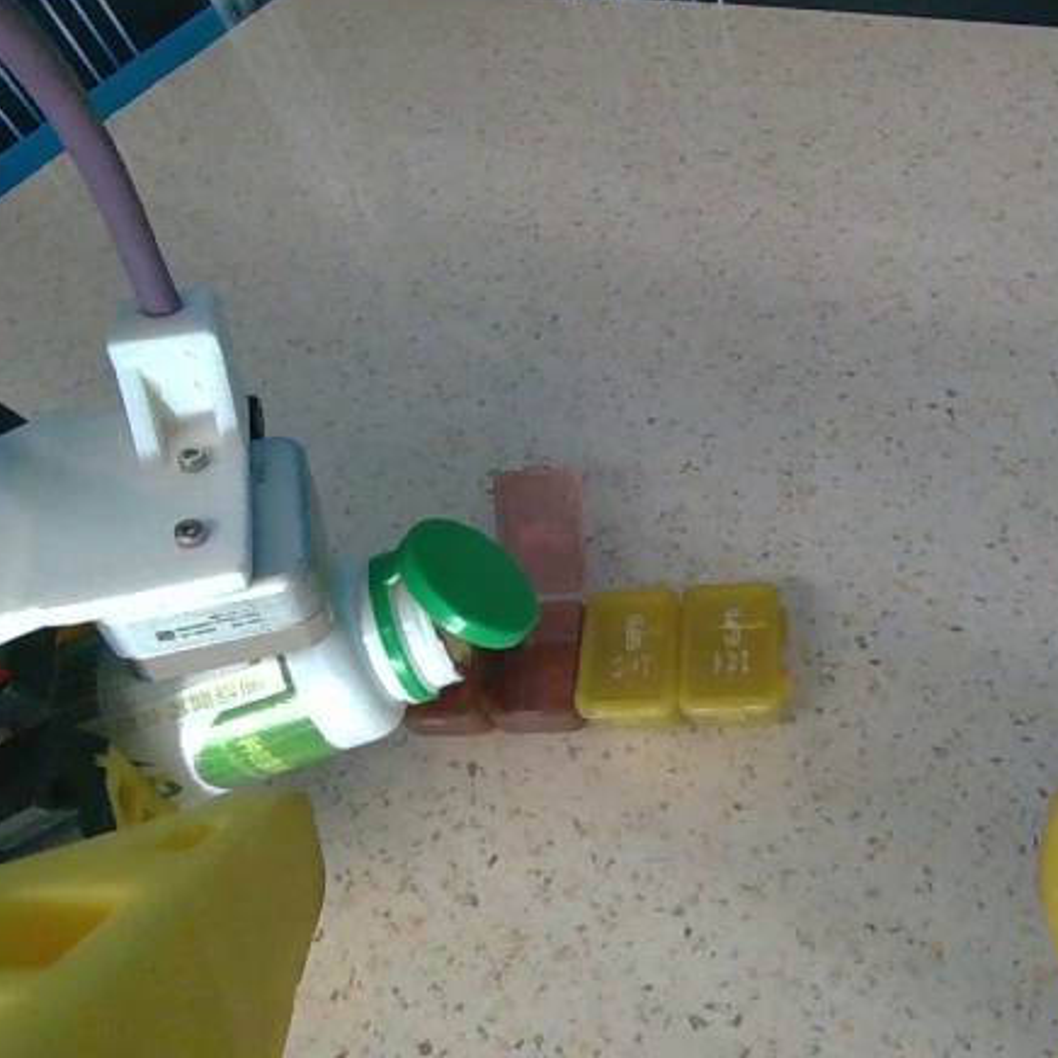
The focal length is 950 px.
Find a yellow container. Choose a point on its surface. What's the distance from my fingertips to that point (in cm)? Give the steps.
Where the fingertips would meet: pixel (677, 838), depth ≈ 9.3 cm
Yellow container: pixel (734, 622), depth ≈ 27.3 cm
Ahead = object depth - fingertip depth = 27.3 - 9.3 = 18.0 cm
Right of the fingertips ≈ 1.9 cm
Down from the fingertips ≈ 0.5 cm
Distance = √(ahead² + right² + down²) = √(18.0² + 1.9² + 0.5²) = 18.1 cm
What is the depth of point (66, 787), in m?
0.192
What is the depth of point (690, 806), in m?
0.268
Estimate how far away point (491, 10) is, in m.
0.620
